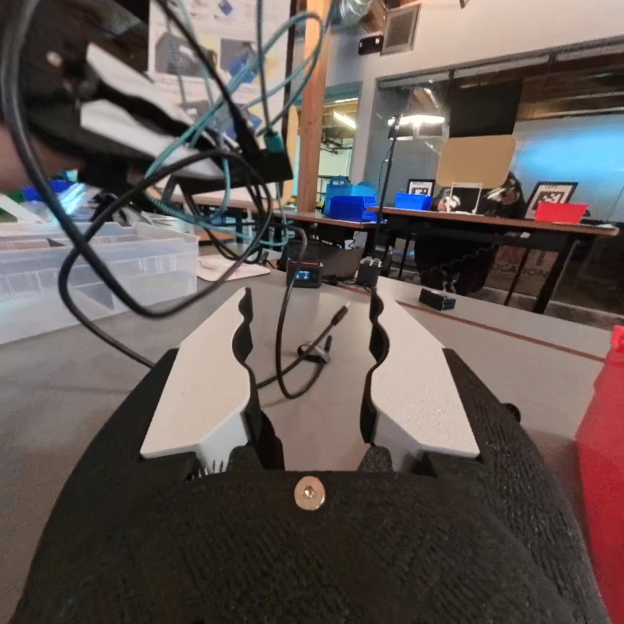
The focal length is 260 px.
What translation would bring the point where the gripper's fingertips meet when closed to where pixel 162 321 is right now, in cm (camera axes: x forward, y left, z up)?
(21.6, 21.1, -2.7)

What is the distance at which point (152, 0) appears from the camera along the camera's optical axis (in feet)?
1.713

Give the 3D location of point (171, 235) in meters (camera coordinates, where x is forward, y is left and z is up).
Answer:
(0.480, 0.257, 0.140)

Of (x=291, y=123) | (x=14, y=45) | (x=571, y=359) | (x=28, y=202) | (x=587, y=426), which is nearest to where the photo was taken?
(x=14, y=45)

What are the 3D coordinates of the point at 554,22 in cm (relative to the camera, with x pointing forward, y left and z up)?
(246.5, -228.8, 272.5)

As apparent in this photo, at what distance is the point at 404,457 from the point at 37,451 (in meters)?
0.250

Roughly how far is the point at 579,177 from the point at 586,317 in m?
1.444

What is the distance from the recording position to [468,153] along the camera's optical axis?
1374mm

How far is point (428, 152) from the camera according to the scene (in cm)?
340.6

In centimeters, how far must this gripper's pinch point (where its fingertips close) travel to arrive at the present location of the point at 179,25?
20.3

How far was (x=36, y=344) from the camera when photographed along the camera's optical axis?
0.294 meters

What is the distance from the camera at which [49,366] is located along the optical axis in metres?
0.264

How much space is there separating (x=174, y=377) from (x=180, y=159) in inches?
7.26

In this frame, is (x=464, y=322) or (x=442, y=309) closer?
(x=464, y=322)

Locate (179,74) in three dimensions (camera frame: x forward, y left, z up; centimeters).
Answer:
(54.0, 27.2, 49.0)

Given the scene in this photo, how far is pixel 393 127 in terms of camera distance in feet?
4.951

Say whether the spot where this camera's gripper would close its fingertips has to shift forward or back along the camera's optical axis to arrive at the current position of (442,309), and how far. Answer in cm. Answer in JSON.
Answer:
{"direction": "forward", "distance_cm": 35.2}

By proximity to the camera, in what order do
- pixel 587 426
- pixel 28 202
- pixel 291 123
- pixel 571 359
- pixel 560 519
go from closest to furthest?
pixel 560 519, pixel 587 426, pixel 571 359, pixel 291 123, pixel 28 202

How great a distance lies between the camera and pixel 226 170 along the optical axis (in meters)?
0.221

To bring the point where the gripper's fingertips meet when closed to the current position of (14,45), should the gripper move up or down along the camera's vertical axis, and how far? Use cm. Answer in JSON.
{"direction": "up", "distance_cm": 11.6}

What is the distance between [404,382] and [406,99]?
4526mm

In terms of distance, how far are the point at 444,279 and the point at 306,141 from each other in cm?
207.2

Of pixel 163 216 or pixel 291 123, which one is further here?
pixel 163 216

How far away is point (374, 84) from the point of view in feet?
11.360

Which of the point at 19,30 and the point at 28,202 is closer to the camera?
the point at 19,30

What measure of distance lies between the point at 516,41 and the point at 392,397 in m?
4.280

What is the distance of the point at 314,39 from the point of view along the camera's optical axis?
2499mm
